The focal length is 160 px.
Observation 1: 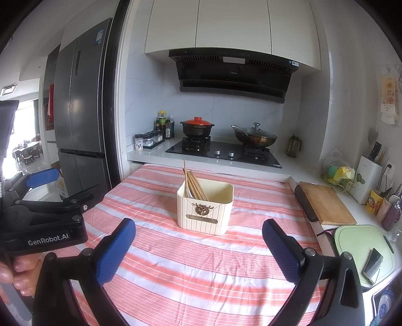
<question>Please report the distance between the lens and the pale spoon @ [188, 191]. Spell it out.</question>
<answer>fifty centimetres</answer>
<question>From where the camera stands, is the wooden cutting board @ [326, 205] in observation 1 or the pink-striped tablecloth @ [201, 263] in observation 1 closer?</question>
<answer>the pink-striped tablecloth</answer>
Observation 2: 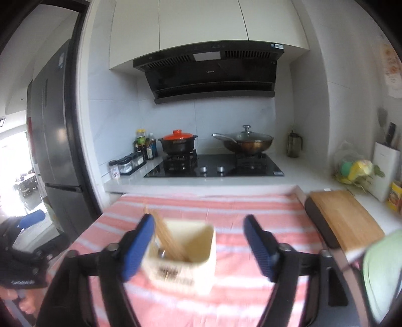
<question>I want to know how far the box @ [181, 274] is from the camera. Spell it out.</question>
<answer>twenty-four centimetres</answer>
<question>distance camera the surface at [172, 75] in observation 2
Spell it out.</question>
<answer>eighty-seven centimetres</answer>
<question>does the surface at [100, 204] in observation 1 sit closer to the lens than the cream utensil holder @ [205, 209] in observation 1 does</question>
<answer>no</answer>
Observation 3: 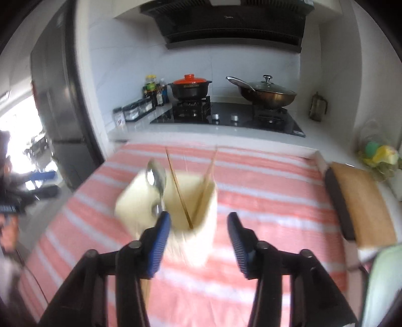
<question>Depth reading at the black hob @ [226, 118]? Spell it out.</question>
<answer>seventy centimetres</answer>
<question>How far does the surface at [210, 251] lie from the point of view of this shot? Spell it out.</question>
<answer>twenty-nine centimetres</answer>
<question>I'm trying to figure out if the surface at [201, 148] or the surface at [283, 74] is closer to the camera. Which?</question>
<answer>the surface at [201, 148]</answer>
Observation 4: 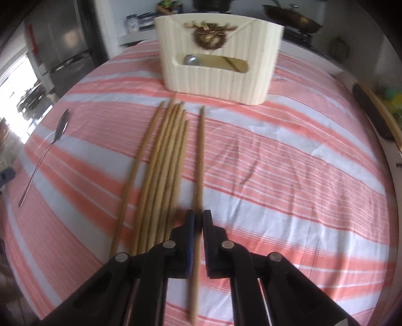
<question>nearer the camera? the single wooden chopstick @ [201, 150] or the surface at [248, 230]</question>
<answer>the surface at [248, 230]</answer>
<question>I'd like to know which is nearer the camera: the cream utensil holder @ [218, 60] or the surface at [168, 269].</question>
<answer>the surface at [168, 269]</answer>
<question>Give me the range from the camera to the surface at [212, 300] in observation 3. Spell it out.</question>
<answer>twenty-one centimetres</answer>
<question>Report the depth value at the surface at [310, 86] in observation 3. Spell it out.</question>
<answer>seventy-two centimetres</answer>
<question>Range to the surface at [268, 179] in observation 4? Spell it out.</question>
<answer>fourteen centimetres</answer>
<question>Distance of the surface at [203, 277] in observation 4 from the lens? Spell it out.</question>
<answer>ten centimetres</answer>
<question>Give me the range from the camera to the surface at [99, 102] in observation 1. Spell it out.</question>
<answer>seventy-seven centimetres</answer>
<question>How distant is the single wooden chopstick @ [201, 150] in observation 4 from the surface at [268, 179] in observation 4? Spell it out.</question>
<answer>seven centimetres</answer>
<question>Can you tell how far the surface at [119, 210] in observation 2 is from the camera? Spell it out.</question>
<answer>sixty-two centimetres</answer>
